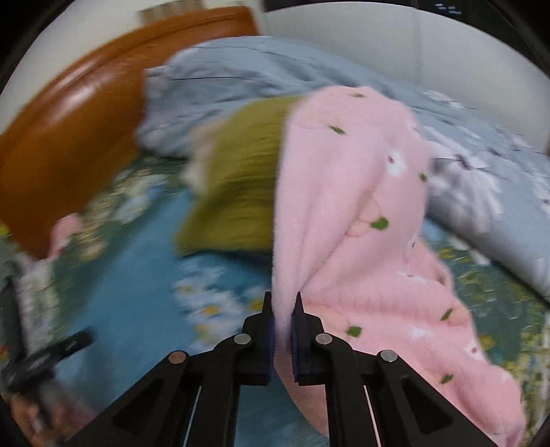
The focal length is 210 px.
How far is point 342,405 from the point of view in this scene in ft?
0.146

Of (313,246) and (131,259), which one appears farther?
(131,259)

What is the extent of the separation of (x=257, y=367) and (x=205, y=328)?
0.232 metres

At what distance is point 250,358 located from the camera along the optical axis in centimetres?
7.0

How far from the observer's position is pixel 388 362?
0.198 feet

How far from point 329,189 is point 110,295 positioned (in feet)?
1.459

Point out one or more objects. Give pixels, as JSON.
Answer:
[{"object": "wooden headboard", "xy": [68, 138]}]

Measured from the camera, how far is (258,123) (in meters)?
0.289

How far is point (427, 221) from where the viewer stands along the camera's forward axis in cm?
28.9

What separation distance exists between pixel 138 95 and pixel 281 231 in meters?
0.923

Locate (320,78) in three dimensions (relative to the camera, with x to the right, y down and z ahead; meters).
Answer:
(0.133, -0.487, 0.505)

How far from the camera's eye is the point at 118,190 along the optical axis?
55.7 cm

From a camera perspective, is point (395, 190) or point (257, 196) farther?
point (257, 196)

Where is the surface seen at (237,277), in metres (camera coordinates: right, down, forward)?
(-0.058, 0.058, 0.301)

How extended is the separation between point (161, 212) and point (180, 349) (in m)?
0.305

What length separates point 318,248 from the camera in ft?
0.427

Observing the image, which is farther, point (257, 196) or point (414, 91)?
point (414, 91)

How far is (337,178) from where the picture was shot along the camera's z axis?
0.144 meters
